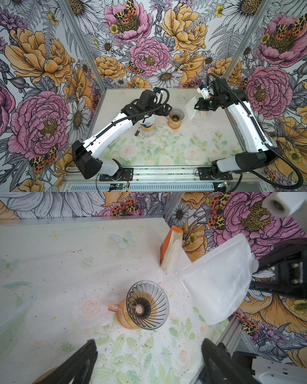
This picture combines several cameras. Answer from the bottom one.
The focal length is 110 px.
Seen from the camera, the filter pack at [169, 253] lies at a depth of 470 millimetres.
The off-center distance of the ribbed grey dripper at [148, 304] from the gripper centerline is 2 millimetres to the left.
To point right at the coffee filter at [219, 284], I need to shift 120 millimetres to the right and 5 millimetres up.
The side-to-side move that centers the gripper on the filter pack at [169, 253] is 92 millimetres to the right.
